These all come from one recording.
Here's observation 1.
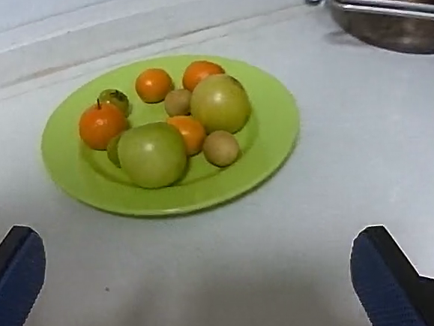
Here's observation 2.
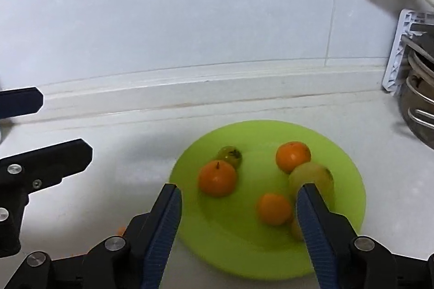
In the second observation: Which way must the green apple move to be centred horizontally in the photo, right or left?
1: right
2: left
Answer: 2
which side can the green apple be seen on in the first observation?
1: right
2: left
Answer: 2
